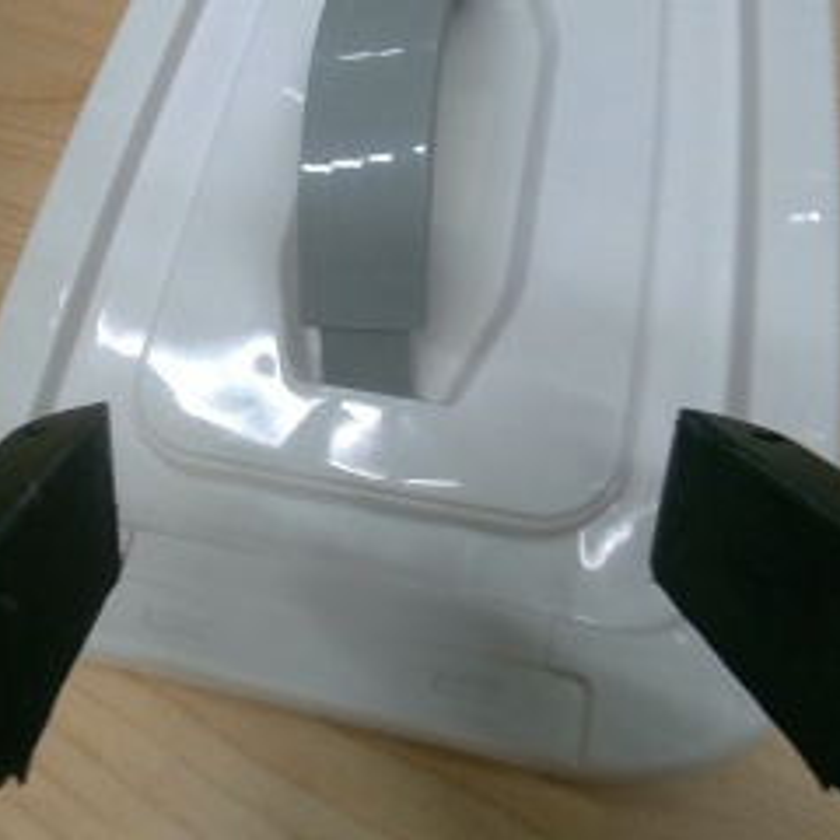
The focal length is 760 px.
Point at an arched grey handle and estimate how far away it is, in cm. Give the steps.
Pixel: (379, 36)
Edges: (297, 187), (430, 198)
Span in the image = sqrt((430 - 297)^2 + (198 - 187)^2) = 133 px
Actual span: about 2.4 cm
Depth = focal length * actual span / span in the image = 760 * 2.4 / 133 = 13.7 cm
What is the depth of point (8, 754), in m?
0.070
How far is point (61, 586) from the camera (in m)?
0.081
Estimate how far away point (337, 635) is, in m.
0.143
